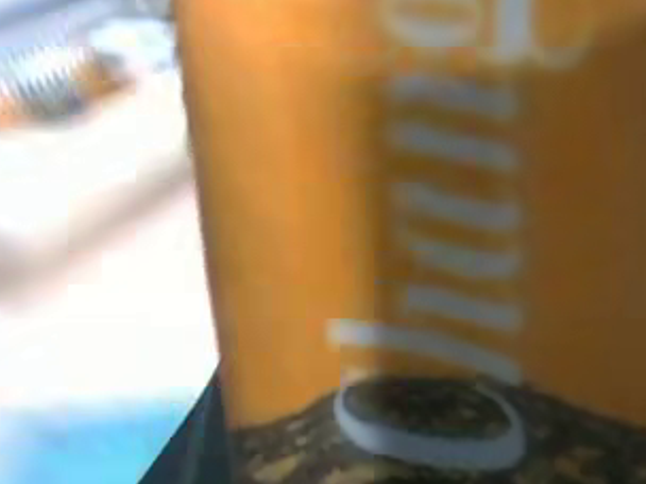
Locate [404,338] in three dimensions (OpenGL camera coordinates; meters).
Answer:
(0.006, -0.007, -0.056)

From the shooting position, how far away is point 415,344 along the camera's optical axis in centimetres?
5.6

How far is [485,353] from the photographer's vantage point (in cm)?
5.6

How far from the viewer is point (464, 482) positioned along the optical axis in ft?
0.185

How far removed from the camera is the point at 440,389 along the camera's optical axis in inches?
2.20

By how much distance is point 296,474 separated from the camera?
57mm

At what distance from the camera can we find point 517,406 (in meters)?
0.056

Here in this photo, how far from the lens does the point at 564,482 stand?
0.056 m

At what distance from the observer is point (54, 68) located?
0.695 metres

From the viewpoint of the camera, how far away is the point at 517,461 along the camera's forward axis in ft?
0.184
